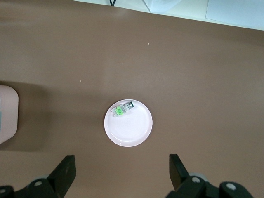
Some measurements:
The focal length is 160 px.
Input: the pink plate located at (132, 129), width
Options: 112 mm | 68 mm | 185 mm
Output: 185 mm
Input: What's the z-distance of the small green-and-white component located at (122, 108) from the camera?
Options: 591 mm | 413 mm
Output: 591 mm
